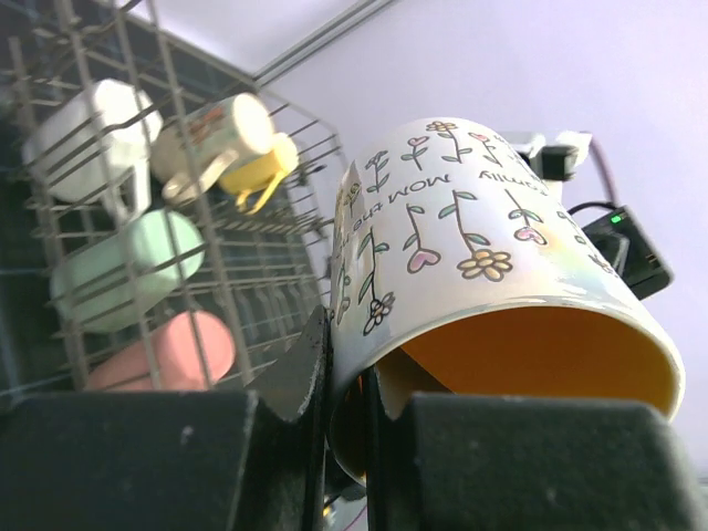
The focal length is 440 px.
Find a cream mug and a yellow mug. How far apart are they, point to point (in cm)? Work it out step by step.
Cream mug: pixel (468, 277), depth ≈ 9.0 cm
Yellow mug: pixel (267, 172), depth ≈ 62.2 cm
Difference in the image plane ≈ 20.4 cm
Depth difference = 62.2 − 9.0 = 53.2 cm
Straight-line distance = √(difference in the image plane² + depth difference²) = √(20.4² + 53.2²) = 57.0 cm
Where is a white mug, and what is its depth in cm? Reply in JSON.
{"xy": [72, 179], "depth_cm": 39.1}
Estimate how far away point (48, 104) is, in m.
0.461
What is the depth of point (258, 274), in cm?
72.2
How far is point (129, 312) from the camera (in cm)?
38.0
